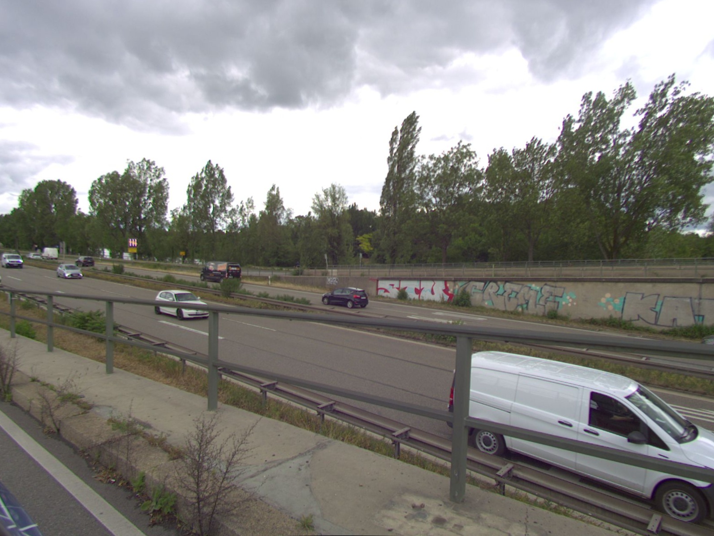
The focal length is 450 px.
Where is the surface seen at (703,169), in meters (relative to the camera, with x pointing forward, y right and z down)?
(35.26, 26.85, -7.43)

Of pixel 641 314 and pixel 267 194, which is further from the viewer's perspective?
pixel 267 194

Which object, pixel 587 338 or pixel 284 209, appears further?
pixel 284 209

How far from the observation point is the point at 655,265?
33653 millimetres

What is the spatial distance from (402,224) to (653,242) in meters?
24.3

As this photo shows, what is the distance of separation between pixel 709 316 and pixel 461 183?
24.1 meters

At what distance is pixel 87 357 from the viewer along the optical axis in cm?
1545

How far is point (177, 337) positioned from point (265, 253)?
59.4 m

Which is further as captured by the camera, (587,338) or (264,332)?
(587,338)

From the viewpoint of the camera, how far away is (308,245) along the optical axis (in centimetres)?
6987

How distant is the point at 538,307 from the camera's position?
32746 mm

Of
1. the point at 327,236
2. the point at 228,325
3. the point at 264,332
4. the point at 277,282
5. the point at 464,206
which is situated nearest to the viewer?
the point at 264,332

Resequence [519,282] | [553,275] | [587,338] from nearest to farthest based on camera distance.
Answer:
[587,338]
[519,282]
[553,275]

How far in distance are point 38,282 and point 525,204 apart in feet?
153

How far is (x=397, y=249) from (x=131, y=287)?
31358 mm

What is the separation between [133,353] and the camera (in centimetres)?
1541

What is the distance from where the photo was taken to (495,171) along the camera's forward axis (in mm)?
42002

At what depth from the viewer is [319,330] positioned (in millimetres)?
23481

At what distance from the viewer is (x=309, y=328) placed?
24.1m

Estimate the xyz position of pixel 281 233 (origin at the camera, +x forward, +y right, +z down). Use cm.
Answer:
(7843, -1347, -592)

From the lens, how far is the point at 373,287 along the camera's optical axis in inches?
1673

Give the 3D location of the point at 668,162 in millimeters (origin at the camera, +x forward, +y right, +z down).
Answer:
(36864, 25269, -8322)

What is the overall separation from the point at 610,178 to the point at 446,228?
14.9 meters
